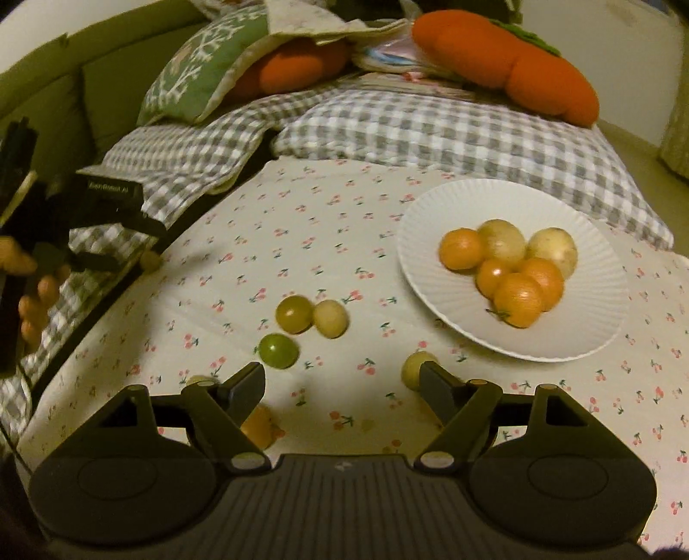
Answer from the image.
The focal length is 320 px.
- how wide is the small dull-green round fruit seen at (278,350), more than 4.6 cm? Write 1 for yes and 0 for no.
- 0
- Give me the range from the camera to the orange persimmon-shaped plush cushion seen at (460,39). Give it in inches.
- approximately 13.8 in
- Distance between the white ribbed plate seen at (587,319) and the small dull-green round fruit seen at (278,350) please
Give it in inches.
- approximately 9.5 in
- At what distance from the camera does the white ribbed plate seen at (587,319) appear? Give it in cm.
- approximately 19.6 cm
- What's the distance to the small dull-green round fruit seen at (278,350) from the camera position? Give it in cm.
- approximately 22.9 cm
